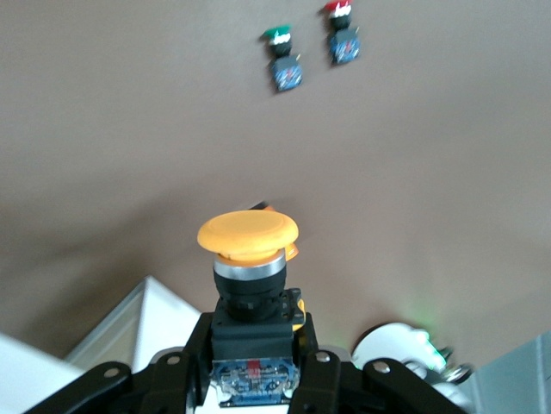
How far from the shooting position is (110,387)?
0.334 feet

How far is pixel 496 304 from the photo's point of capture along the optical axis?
0.73 metres

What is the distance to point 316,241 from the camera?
1.867ft

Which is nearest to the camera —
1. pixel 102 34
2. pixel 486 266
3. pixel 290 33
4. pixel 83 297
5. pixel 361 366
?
pixel 102 34

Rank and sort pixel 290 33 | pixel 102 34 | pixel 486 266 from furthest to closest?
1. pixel 486 266
2. pixel 290 33
3. pixel 102 34

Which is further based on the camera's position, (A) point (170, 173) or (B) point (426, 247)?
(B) point (426, 247)

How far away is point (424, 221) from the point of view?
2.015 ft

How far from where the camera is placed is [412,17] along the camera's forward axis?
497mm

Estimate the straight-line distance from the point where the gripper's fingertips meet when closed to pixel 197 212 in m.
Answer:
0.36

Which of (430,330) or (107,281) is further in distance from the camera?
(430,330)

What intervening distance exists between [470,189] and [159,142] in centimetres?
55.2

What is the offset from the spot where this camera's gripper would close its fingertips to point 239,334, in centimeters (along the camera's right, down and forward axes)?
(-0.4, -1.1, -3.5)

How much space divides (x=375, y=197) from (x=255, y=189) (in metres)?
0.21

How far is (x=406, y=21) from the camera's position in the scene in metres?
0.50

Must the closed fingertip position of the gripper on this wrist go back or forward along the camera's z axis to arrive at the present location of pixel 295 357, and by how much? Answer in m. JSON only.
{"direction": "back", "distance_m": 0.029}

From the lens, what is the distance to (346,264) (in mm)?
598

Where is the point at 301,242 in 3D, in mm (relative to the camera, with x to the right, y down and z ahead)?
(41, 58, 562)

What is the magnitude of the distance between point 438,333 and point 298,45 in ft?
2.11

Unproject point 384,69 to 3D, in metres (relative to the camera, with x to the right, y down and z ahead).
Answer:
(0.164, -0.213, 0.510)

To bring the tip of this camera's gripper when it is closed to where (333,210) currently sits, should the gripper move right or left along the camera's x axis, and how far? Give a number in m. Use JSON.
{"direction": "right", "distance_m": 0.105}

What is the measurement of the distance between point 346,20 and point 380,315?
0.52 meters

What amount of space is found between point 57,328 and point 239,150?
1.255ft

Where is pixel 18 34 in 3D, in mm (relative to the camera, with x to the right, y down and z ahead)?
(-301, -202, 384)

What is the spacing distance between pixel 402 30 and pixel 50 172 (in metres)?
0.54

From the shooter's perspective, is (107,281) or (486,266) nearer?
(107,281)

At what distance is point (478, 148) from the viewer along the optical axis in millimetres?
598

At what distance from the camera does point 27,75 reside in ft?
1.30
